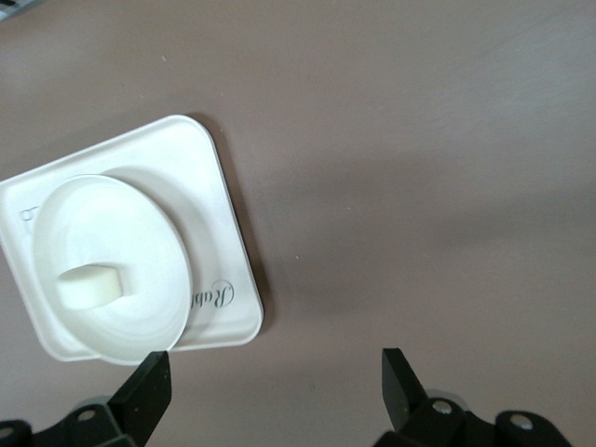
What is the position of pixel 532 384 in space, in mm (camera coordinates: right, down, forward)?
(187, 128, 288)

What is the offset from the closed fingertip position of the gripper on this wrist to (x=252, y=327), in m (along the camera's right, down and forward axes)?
(-0.035, 0.040, 0.186)

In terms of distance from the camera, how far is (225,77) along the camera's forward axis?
309 mm

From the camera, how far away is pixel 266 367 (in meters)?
0.36

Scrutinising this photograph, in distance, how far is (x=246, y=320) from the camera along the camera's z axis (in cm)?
35.3

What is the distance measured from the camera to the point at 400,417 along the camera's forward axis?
120 millimetres

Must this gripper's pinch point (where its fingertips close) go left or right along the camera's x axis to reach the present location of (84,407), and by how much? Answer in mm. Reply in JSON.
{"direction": "left", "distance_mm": 53}

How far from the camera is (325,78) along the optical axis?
0.933 feet

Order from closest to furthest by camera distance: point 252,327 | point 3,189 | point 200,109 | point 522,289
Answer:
point 522,289 < point 200,109 < point 252,327 < point 3,189

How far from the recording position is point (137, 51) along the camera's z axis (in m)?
0.33

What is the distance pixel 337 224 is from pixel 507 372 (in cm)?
18.3

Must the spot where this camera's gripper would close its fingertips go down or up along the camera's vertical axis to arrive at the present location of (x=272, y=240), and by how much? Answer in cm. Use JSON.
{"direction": "up", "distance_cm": 4.5}

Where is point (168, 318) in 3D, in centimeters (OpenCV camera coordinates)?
(-14.1, 10.1, 38.4)

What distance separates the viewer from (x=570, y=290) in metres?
0.27

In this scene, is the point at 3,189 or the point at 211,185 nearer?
the point at 211,185

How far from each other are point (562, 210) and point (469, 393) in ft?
0.55

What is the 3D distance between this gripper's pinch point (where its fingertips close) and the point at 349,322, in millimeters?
172

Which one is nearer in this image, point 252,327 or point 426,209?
point 426,209

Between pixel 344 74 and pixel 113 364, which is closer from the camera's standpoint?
pixel 344 74

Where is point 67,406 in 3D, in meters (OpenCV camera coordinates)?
(-0.307, 0.239, 0.471)

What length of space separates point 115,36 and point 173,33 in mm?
63

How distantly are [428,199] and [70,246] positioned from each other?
0.38 metres

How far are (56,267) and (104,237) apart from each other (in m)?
0.07

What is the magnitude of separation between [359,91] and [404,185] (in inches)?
3.19

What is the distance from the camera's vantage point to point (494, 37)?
245 millimetres

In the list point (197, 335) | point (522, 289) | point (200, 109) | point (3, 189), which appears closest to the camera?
point (522, 289)

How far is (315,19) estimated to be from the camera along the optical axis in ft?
0.91
